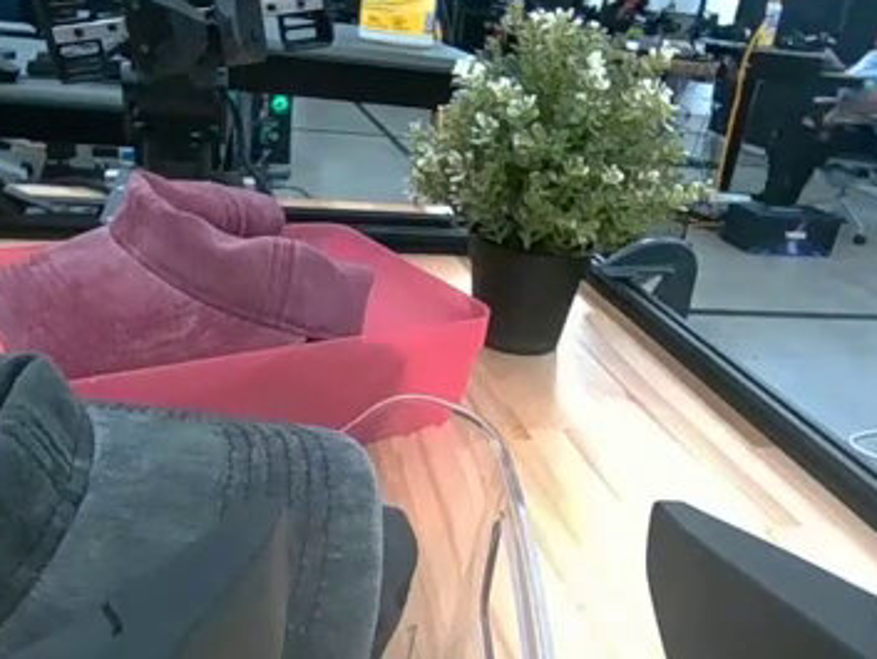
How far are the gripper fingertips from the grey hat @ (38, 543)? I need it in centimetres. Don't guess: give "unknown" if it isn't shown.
Approximately 11.8 cm.

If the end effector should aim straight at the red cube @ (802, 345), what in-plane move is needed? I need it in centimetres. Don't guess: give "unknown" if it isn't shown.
unknown

